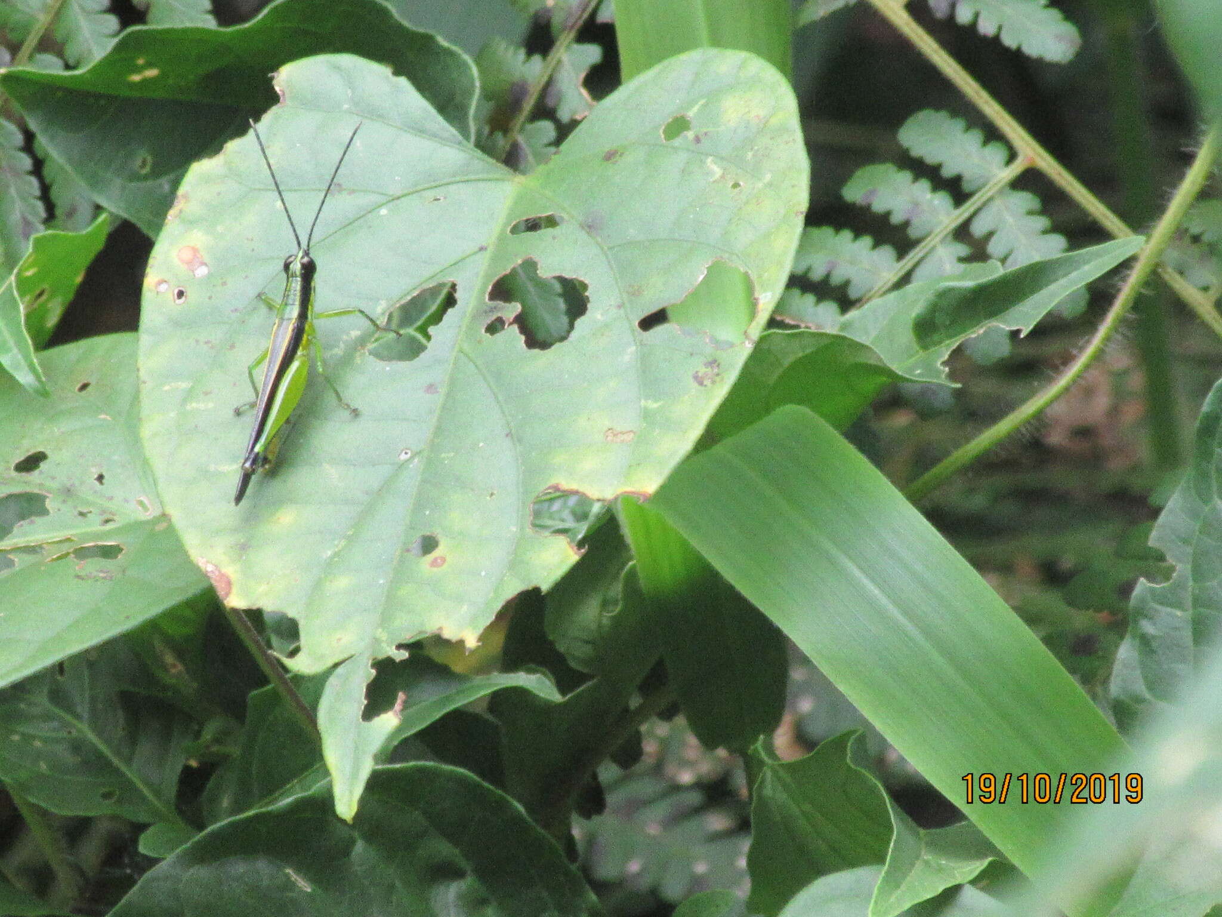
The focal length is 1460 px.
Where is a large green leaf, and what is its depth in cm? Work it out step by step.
Pixel: (473, 384)
Opposite edges: (180, 526), (791, 110)
Span in the image = √((791 - 180)² + (526 - 110)²) = 739 px
Real span ≈ 6.6 cm
Depth = focal length · real span / span in the image = 1460 · 6.6 / 739 = 13.0 cm
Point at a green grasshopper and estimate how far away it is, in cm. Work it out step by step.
Pixel: (289, 338)
Opposite edges: (237, 502), (358, 125)
Span in the image = √((358 - 237)² + (502 - 125)²) = 396 px
Real span ≈ 3.6 cm
Depth = focal length · real span / span in the image = 1460 · 3.6 / 396 = 13.3 cm
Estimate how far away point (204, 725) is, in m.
0.157
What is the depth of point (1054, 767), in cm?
11.9
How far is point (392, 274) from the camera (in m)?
0.140
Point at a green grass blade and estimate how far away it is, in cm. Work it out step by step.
Pixel: (887, 617)
Opposite edges: (715, 448), (1067, 811)
Span in the image = √((1067 - 715)² + (811 - 448)²) = 506 px
Real span ≈ 4.3 cm
Depth = focal length · real span / span in the image = 1460 · 4.3 / 506 = 12.4 cm
